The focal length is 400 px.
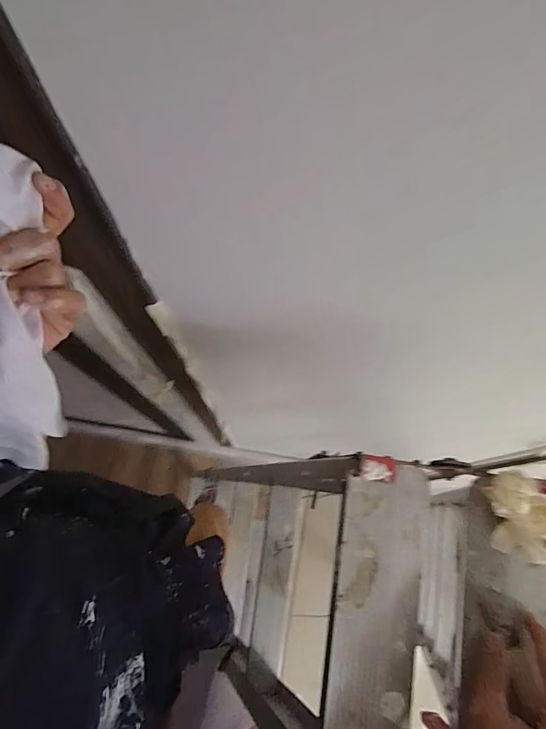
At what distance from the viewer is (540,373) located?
2.173 ft

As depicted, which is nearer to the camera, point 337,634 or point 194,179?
point 337,634

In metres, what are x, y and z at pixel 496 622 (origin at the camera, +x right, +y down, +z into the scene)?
(0.193, 0.226, 0.316)

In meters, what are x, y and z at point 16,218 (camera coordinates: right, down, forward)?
(-0.168, -0.090, 0.278)

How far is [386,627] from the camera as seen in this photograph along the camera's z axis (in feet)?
1.060

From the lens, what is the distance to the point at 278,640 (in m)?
0.513

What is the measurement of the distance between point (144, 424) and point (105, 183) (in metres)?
1.319

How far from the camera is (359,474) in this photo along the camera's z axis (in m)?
0.354

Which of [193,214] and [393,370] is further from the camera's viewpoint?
[393,370]

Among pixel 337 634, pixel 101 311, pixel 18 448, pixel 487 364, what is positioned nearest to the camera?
pixel 337 634

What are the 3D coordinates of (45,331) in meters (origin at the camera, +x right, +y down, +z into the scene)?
(-0.174, -0.020, 0.311)

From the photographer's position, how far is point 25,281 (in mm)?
282

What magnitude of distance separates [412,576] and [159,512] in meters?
0.321

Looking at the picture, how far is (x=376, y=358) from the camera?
0.714 m

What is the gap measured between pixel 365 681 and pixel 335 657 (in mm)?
32

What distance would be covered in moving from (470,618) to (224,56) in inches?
20.38

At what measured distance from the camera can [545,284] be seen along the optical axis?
23.00 inches

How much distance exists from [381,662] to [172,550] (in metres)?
0.271

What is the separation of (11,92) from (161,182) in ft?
0.589

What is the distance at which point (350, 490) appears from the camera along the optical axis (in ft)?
1.170

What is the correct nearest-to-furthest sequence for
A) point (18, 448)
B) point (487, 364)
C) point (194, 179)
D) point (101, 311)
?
point (18, 448)
point (194, 179)
point (101, 311)
point (487, 364)

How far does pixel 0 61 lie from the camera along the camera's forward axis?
0.307 metres

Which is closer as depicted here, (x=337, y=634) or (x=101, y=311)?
(x=337, y=634)
